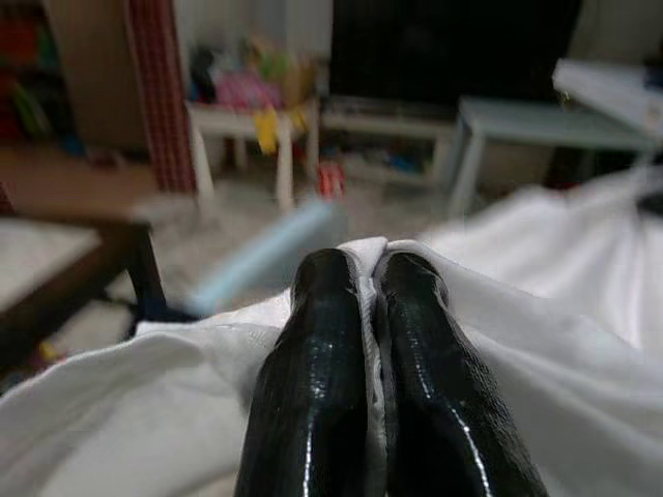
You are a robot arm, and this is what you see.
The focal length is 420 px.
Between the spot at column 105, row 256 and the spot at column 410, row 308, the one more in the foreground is the spot at column 410, row 308.
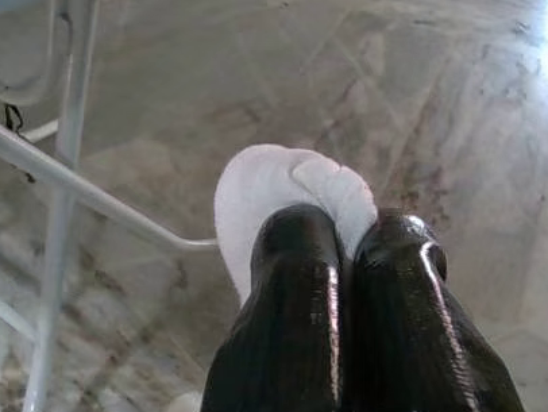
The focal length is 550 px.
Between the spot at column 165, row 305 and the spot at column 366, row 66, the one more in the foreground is the spot at column 165, row 305.
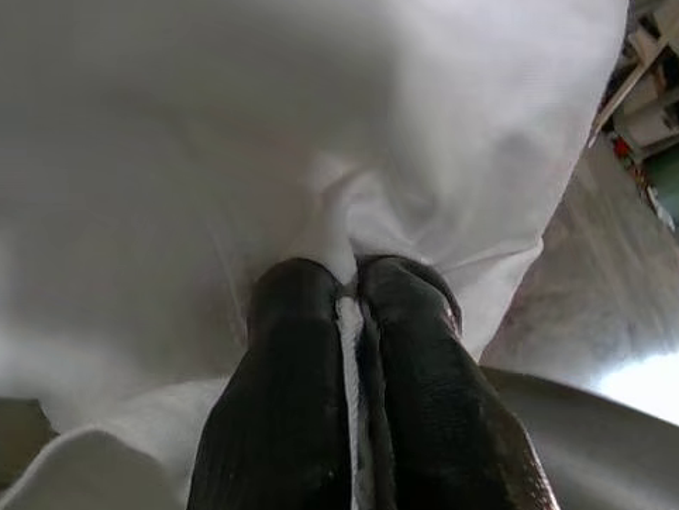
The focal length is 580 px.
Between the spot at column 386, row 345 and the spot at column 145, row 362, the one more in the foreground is the spot at column 386, row 345.
